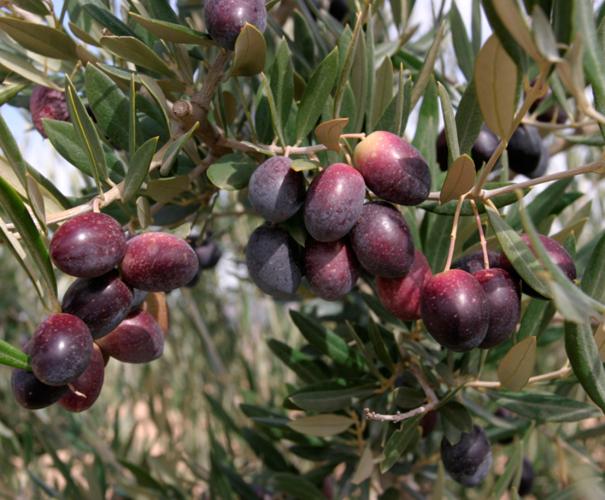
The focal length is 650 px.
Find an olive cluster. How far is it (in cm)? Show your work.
Pixel: (101, 310)
Opposite edges: (38, 407), (151, 234)
Apparent span = sqrt((151 - 38)**2 + (407 - 234)**2) = 207 px
Real span ~ 5.9 cm
Depth = focal length * real span / apparent span = 650 * 5.9 / 207 = 18.5 cm
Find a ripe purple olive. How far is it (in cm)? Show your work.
Pixel: (455, 310)
Opposite edges: (443, 271), (467, 351)
Apparent span = sqrt((467 - 443)**2 + (351 - 271)**2) = 84 px
Real span ~ 2.4 cm
Depth = focal length * real span / apparent span = 650 * 2.4 / 84 = 18.6 cm
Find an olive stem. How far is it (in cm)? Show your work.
Pixel: (454, 233)
Opposite edges: (445, 271), (462, 194)
Apparent span = sqrt((462 - 445)**2 + (271 - 194)**2) = 79 px
Real span ~ 2.4 cm
Depth = focal length * real span / apparent span = 650 * 2.4 / 79 = 19.7 cm
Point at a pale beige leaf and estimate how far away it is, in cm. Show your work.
Pixel: (496, 86)
Opposite edges: (492, 36), (501, 136)
Apparent span = sqrt((501 - 492)**2 + (136 - 36)**2) = 100 px
Real span ~ 2.6 cm
Depth = focal length * real span / apparent span = 650 * 2.6 / 100 = 16.9 cm
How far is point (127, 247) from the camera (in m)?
0.19
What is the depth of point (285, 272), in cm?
20.9
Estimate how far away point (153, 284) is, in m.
0.19
